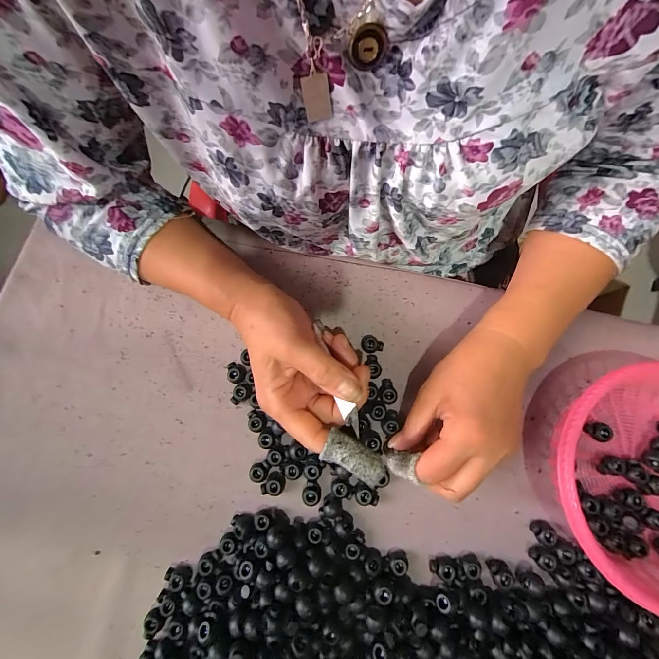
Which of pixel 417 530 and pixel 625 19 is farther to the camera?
pixel 417 530

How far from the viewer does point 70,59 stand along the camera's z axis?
17.1cm

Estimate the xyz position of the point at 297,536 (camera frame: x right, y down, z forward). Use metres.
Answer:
(-0.026, 0.168, 0.257)

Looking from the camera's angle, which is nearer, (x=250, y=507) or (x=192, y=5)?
(x=192, y=5)

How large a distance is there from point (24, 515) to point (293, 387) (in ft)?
0.893

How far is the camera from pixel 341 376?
20.5 cm

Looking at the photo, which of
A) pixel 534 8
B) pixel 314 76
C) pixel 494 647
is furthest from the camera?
pixel 494 647

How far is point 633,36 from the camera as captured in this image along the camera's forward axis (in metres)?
0.153

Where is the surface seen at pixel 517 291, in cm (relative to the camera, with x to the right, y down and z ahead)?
(15.1, -3.0, 25.4)

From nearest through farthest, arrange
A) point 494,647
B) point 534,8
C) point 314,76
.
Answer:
point 534,8, point 314,76, point 494,647

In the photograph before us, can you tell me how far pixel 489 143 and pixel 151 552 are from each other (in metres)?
0.396

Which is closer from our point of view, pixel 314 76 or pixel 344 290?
pixel 314 76

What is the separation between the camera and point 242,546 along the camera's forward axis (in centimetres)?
25.7

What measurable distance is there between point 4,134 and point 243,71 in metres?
0.175

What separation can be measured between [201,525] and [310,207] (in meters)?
0.278

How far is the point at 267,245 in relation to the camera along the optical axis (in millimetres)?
316

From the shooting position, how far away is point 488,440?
0.655ft

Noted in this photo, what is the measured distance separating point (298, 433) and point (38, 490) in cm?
25.1

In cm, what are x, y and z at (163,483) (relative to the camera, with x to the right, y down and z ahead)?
(-14.6, 13.5, 27.7)

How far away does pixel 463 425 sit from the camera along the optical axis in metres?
0.206

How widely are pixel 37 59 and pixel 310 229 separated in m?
0.179

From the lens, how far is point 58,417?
0.291 meters

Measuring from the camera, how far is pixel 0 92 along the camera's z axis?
16.8cm
